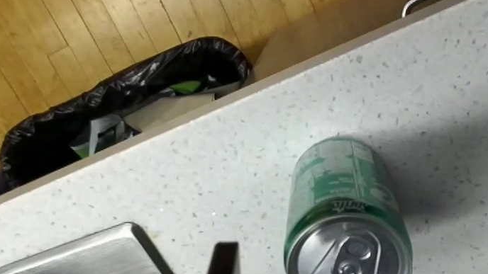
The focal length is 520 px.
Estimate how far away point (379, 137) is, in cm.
30.2
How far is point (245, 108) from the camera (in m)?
0.30
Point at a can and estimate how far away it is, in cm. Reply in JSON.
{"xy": [348, 250], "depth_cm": 22.2}
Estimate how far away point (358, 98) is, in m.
0.29
